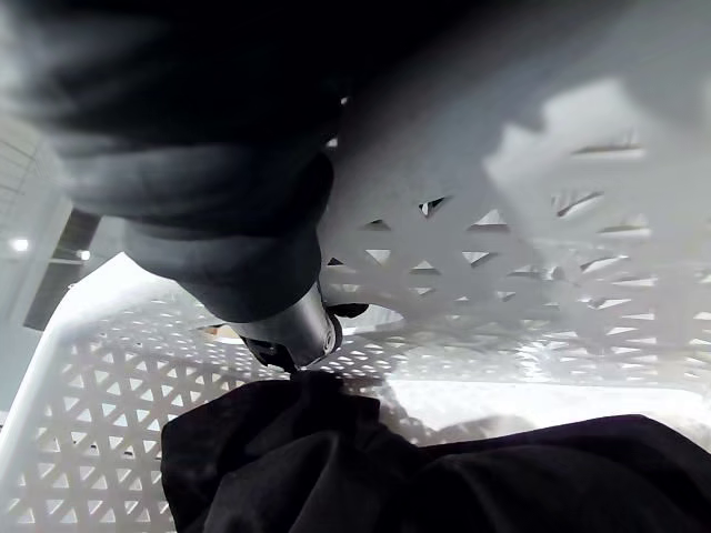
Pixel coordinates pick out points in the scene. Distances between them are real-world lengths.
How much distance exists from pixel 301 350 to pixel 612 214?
0.082m

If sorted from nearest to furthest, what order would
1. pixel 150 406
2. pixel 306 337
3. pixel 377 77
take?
pixel 377 77, pixel 306 337, pixel 150 406

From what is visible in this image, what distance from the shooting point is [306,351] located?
0.102 meters

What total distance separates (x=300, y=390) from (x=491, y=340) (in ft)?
0.430

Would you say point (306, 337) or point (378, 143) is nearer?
point (378, 143)

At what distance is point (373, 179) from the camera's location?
66 millimetres

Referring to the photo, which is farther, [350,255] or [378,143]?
[350,255]

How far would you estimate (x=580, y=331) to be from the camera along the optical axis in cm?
10.9

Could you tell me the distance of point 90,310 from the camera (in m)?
0.147

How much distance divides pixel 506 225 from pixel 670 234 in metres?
0.031

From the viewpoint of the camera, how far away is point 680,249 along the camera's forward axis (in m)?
0.069

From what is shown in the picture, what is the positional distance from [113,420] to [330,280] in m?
0.175

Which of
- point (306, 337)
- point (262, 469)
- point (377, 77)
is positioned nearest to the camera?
point (377, 77)

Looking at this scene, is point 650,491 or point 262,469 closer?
point 650,491

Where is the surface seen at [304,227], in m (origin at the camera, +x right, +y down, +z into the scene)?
(-0.008, -0.010, 0.064)

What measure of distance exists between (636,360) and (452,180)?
117mm

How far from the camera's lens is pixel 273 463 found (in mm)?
138

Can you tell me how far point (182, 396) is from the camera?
221 millimetres

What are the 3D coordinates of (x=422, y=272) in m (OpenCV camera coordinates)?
(0.021, -0.002, 0.091)

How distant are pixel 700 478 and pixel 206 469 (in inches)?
8.20

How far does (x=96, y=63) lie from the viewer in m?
0.037

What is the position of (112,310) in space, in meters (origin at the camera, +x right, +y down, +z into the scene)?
(-0.101, 0.013, 0.144)

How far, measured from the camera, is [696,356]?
0.111m
